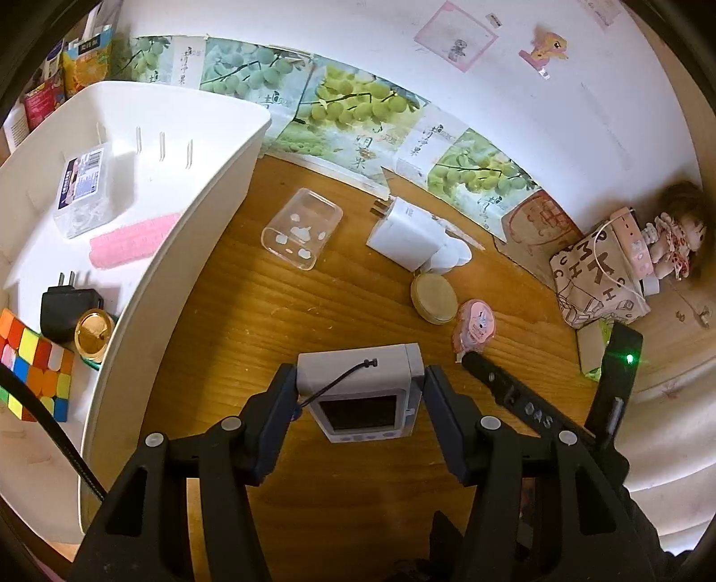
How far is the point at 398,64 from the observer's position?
232 millimetres

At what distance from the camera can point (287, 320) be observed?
20.4 centimetres

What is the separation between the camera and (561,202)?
349mm

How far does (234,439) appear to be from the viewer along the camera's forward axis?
0.230ft

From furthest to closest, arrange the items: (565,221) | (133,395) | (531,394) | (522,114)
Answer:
(565,221)
(522,114)
(531,394)
(133,395)

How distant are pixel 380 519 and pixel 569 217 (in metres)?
0.523

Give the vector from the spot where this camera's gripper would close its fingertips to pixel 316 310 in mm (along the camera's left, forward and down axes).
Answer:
(34, 87, -26)

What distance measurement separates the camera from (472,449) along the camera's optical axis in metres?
0.069

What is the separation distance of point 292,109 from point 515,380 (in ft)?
1.281

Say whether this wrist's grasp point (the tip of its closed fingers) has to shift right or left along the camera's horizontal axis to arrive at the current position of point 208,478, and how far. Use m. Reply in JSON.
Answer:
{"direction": "left", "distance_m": 0.039}

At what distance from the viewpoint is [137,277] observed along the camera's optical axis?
6.34 inches

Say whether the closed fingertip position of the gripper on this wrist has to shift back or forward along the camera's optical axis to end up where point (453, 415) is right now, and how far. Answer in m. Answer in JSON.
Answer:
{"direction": "back", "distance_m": 0.047}

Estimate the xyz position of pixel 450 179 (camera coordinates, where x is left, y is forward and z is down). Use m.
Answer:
(-0.139, 0.373, -0.181)

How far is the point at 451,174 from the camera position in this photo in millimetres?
365

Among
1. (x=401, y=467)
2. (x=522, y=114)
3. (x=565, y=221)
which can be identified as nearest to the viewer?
(x=401, y=467)

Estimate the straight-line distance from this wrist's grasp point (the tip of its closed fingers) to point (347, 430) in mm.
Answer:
46

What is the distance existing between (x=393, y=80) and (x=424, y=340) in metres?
0.302

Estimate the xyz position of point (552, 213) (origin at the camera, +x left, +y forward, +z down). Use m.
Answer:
(-0.338, 0.375, -0.149)

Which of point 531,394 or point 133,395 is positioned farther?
point 531,394

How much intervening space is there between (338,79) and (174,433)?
0.391 m

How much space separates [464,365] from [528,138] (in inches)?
12.50

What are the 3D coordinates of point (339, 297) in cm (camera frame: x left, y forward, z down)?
(1.6, 23.1, -0.2)

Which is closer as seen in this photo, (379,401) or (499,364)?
(379,401)

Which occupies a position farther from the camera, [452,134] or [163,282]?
[452,134]

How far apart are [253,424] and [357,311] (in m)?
0.161

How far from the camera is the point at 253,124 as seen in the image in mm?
175

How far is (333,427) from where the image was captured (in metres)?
0.145
